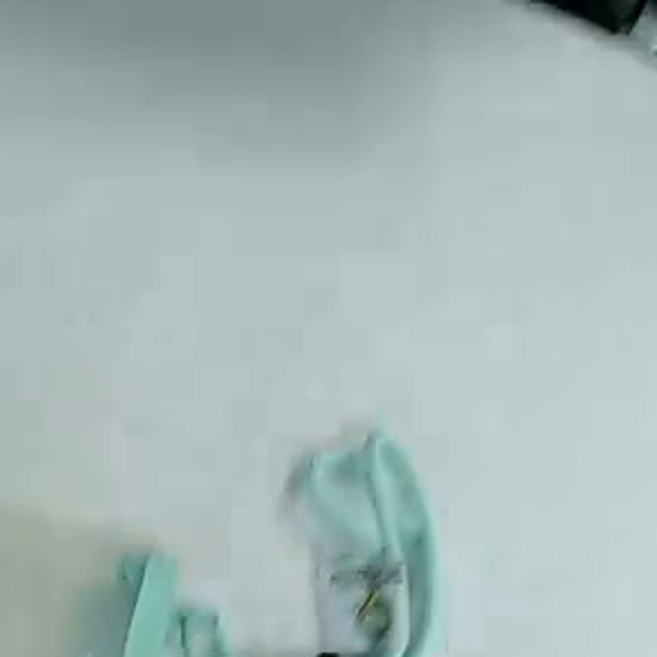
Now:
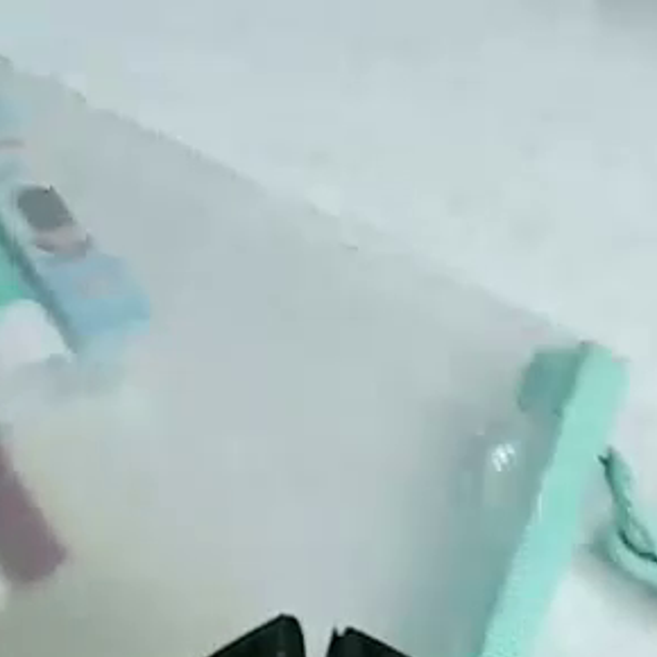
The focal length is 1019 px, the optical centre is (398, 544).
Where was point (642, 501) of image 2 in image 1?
[230, 637]
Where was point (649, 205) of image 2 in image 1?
[241, 349]
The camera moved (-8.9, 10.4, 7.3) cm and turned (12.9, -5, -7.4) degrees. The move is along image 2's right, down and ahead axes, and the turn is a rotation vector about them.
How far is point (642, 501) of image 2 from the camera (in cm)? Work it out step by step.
Match in image 1: (230, 637)
Lens distortion: small
Corrected for the turn = (230, 637) rotated by (-12.9, 5, 7.4) degrees = (289, 856)
Parallax in y = 856 - 501 = 355 px
Pixels from centre = 856 - 544 = 312 px
Depth = (focal length * move down - pixels from centre * move ahead) / parallax = (1019 * 10.4 - 312 * 7.3) / 355 = (10597.6 - 2277.6) / 355 = 8320 / 355 = 23.4 cm
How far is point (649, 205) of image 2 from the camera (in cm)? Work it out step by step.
Match in image 1: (241, 349)
Lens distortion: small
Corrected for the turn = (241, 349) rotated by (-12.9, 5, 7.4) degrees = (344, 569)
Parallax in y = 569 - 205 = 364 px
Pixels from centre = 569 - 544 = 25 px
Depth = (focal length * move down - pixels from centre * move ahead) / parallax = (1019 * 10.4 - 25 * 7.3) / 364 = (10597.6 - 182.5) / 364 = 10415.1 / 364 = 28.6 cm
